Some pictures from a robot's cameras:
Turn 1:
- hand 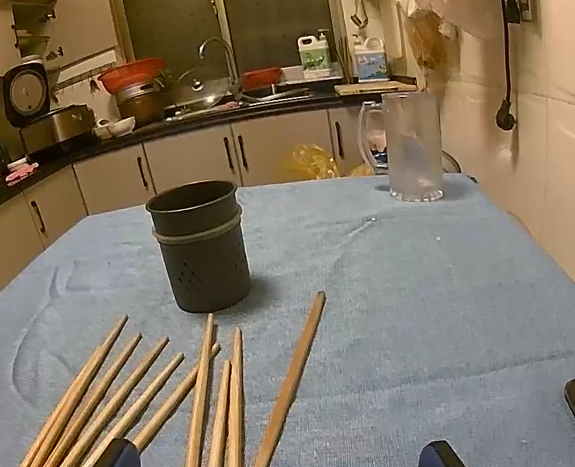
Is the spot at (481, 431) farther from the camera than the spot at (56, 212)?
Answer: no
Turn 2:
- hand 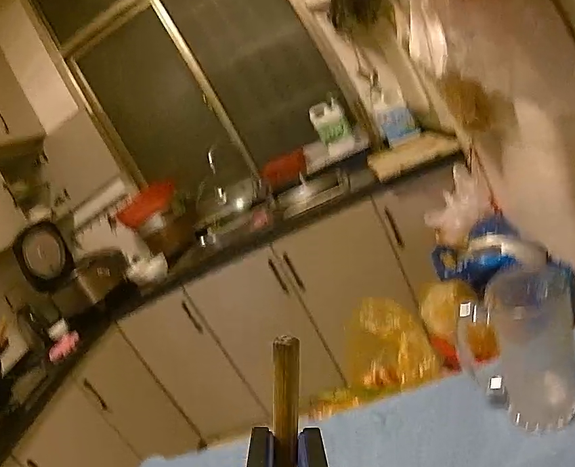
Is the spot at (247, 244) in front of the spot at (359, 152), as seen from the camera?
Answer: yes
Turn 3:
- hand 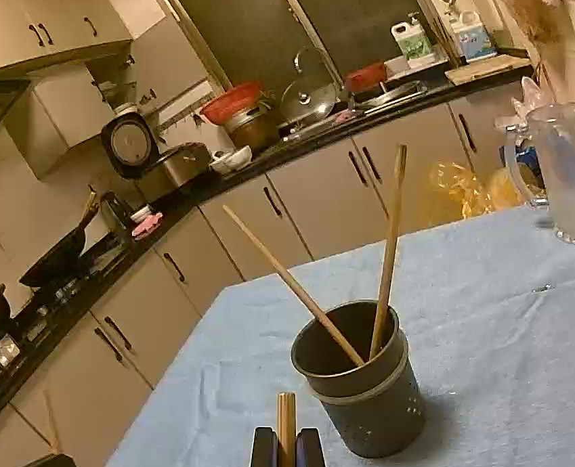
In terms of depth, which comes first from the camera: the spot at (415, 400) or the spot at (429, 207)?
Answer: the spot at (415, 400)
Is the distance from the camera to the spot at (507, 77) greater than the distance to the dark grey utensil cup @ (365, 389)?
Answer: yes
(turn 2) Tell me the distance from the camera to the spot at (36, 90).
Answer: 180.1 centimetres
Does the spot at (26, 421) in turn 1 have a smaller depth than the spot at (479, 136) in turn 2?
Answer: yes
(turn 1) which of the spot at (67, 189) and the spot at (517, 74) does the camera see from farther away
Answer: the spot at (67, 189)
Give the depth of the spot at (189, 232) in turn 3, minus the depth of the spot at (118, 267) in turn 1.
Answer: 117.0 centimetres
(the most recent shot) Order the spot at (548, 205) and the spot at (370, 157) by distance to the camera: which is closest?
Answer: the spot at (548, 205)
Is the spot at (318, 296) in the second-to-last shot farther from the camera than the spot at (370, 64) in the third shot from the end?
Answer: no
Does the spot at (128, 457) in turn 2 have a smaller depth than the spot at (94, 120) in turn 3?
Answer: yes
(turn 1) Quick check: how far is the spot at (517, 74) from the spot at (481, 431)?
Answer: 67.3 centimetres
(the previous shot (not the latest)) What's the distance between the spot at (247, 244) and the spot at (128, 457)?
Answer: 86.5 centimetres
